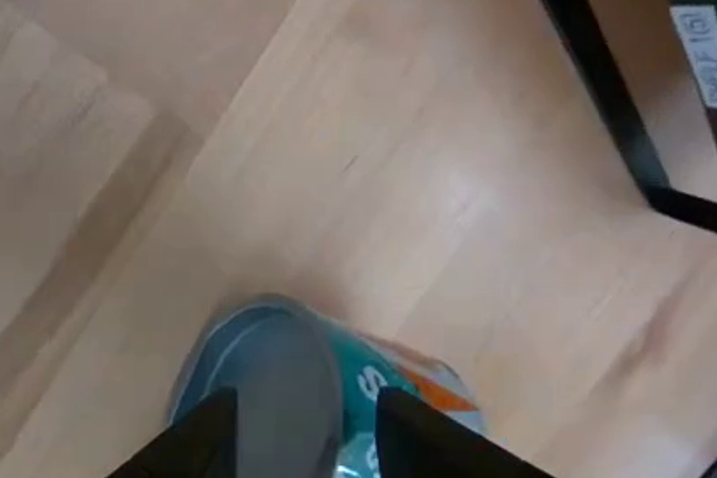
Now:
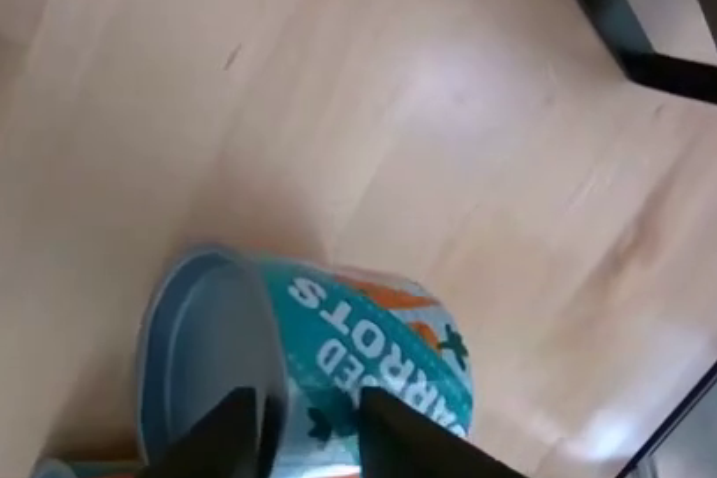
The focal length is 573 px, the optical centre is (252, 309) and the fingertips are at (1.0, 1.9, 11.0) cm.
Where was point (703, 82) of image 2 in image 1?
[716, 217]
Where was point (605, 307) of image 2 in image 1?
[614, 406]
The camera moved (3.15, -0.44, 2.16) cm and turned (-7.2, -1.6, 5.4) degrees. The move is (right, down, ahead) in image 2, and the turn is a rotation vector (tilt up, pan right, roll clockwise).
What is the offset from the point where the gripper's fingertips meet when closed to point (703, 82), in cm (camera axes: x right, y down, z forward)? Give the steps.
Same point in image 1: (716, 217)
Lens distortion: small
Without the rotation = (716, 217) rotated by (7.2, 1.6, -5.4) degrees = (745, 91)
Disparity in x = 745 - 703 = 42 px
Pixels from centre = 745 - 252 = 493 px
Depth = (focal length * move right - pixels from centre * move ahead) / disparity = (573 * 3.15 - 493 * 2.16) / 42 = (1804.95 - 1064.88) / 42 = 740.07 / 42 = 17.6 cm
Right of the camera ≈ 14.1 cm
Down from the camera ≈ -7.1 cm
From the fingertips = (right, down, depth) - fingertips = (14.1, -7.1, 17.6) - (1.0, 1.9, 11.0) = (13.1, -9.0, 6.6) cm
Between the fingers? no
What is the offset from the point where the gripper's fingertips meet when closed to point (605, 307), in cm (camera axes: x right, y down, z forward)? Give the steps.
Same point in image 1: (614, 406)
Lens distortion: small
Without the rotation = (614, 406) rotated by (7.2, 1.6, -5.4) degrees = (637, 299)
Disparity in x = 637 - 605 = 32 px
Pixels from centre = 637 - 252 = 385 px
Depth = (focal length * move right - pixels from centre * move ahead) / disparity = (573 * 3.15 - 385 * 2.16) / 32 = (1804.95 - 831.6) / 32 = 973.35 / 32 = 30.4 cm
Right of the camera ≈ 18.9 cm
Down from the camera ≈ -0.1 cm
From the fingertips = (right, down, depth) - fingertips = (18.9, -0.1, 30.4) - (1.0, 1.9, 11.0) = (17.9, -2.0, 19.4) cm
Between the fingers? no
